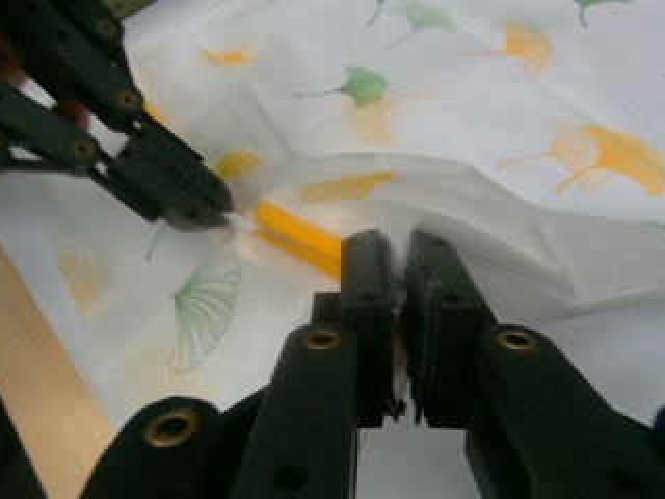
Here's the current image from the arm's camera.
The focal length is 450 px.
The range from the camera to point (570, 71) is 0.285 meters.
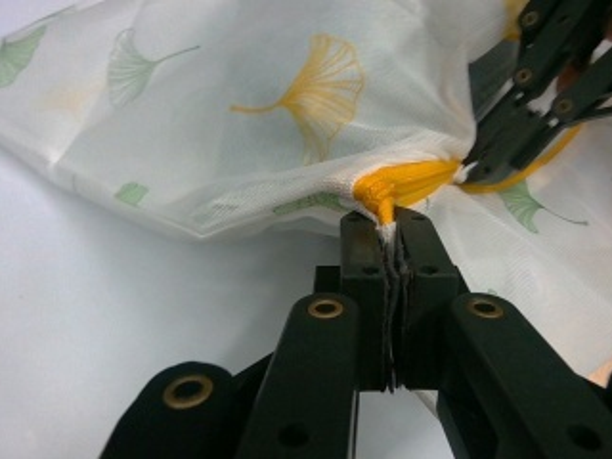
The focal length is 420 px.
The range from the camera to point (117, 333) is 0.217 meters.
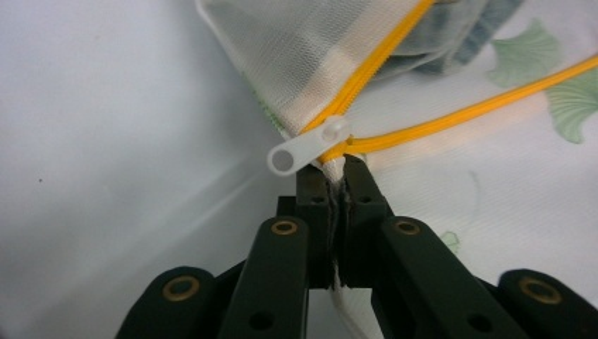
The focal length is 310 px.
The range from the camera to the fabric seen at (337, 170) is 0.095 meters.
